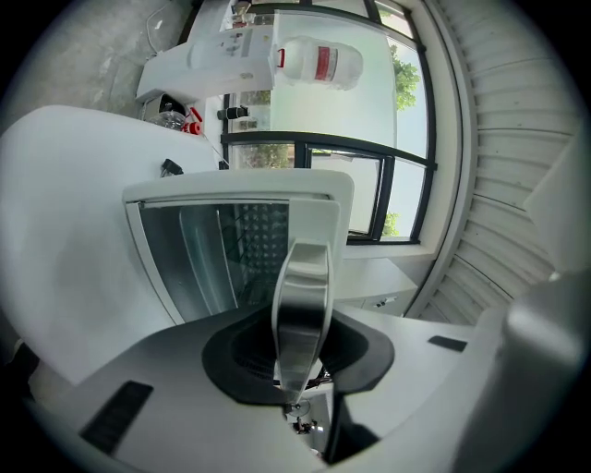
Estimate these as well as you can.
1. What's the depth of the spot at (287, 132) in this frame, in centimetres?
95.8 cm
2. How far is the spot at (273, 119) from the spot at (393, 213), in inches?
61.9 in
